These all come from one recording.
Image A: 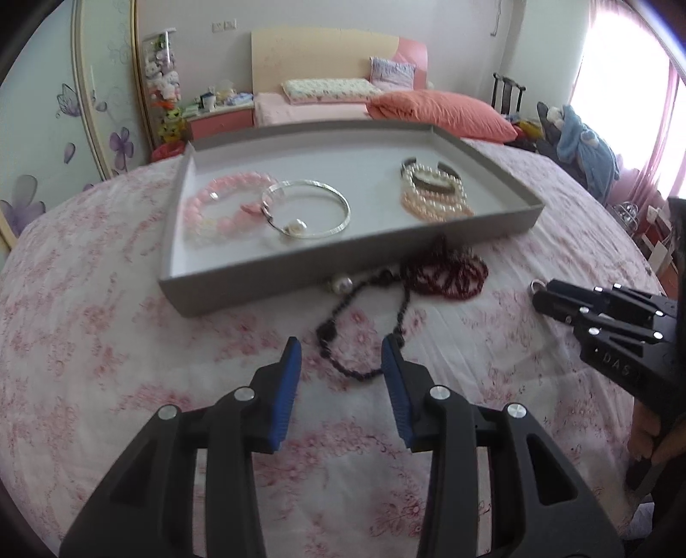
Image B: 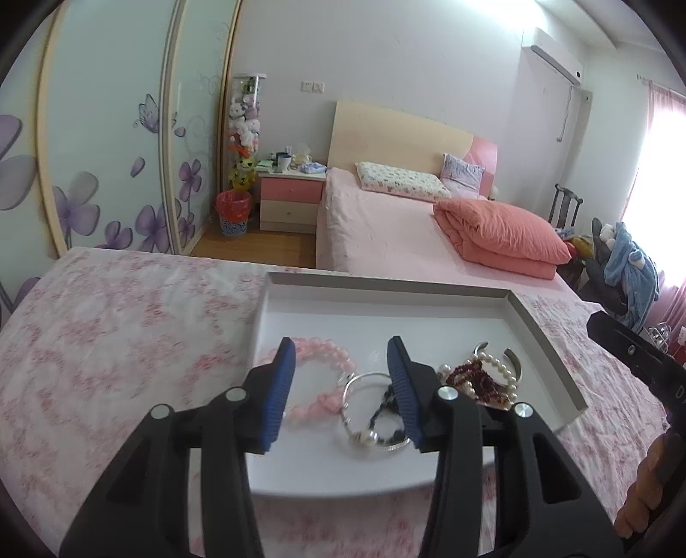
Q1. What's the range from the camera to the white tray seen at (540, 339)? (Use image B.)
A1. 25.4 cm, roughly.

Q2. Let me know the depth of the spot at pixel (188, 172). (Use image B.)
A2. Roughly 133.5 cm.

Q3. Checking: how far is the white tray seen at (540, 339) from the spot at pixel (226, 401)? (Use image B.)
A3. Straight line: 34.1 cm.

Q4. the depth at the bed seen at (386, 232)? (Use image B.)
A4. Looks like 119.0 cm.

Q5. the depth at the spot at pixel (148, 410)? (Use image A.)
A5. Looks like 9.8 cm.

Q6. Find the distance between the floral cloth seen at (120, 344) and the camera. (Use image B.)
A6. Around 18.5 cm.

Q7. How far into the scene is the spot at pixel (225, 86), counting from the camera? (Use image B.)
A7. About 144.7 cm.

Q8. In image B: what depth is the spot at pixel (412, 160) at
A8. I'd say 192.3 cm.

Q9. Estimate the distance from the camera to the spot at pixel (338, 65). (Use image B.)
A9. 149.9 cm from the camera.

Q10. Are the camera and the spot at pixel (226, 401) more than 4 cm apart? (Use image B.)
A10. yep

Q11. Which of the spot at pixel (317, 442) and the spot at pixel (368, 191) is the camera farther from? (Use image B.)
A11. The spot at pixel (368, 191) is further away.

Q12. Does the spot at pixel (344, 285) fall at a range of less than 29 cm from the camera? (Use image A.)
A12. yep

